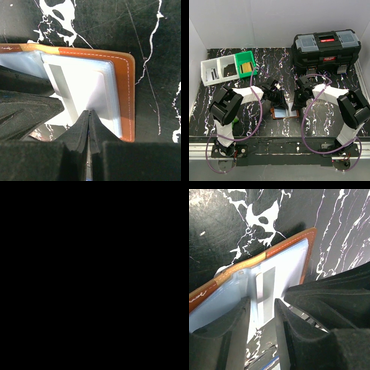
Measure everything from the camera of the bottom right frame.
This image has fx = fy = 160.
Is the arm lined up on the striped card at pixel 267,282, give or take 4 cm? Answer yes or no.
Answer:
yes
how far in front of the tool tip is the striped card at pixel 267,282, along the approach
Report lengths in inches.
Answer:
0.3
